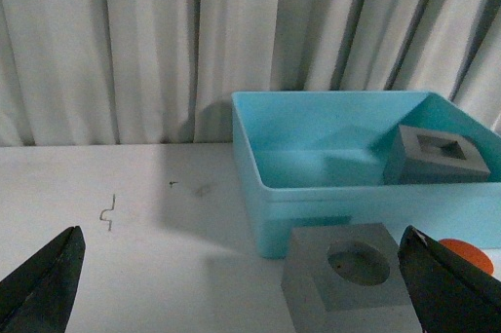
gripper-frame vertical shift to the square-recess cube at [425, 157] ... 0.171 m down.
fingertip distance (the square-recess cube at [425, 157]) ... 0.448 m.
